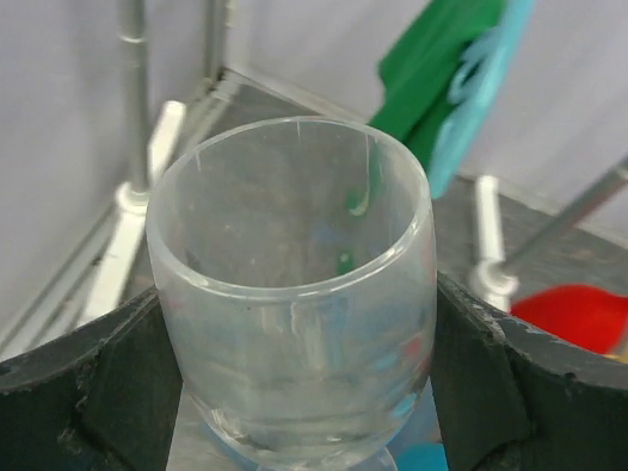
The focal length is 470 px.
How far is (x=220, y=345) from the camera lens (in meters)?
0.101

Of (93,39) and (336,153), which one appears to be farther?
(93,39)

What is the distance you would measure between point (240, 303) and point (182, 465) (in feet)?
1.463

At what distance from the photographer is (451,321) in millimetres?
118

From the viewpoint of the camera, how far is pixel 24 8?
1.215 ft

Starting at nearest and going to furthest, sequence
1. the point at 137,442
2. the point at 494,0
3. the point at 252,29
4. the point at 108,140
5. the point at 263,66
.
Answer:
the point at 137,442, the point at 494,0, the point at 108,140, the point at 252,29, the point at 263,66

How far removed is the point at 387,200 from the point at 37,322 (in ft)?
1.721

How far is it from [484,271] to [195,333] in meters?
0.587

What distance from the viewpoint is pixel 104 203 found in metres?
0.632

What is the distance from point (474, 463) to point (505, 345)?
0.109 ft

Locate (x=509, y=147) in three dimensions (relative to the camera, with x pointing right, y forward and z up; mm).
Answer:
(292, 690, 132)

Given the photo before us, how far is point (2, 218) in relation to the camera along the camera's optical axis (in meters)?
0.456

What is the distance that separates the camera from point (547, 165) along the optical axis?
2.265 feet

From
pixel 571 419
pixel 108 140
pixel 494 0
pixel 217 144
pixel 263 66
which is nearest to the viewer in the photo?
pixel 571 419

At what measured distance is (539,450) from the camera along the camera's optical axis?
0.074 meters

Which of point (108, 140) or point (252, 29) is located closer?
point (108, 140)

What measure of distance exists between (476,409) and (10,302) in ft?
1.860

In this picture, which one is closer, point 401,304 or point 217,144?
point 401,304

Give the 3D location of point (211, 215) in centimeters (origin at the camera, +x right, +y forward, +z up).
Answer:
(-3.0, 13.9, 0.6)

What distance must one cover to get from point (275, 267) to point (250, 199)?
0.096 feet

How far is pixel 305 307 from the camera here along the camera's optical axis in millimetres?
92

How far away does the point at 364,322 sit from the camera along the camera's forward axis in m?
0.099

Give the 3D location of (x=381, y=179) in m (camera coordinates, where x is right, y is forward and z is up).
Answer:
(0.019, 0.133, 0.016)
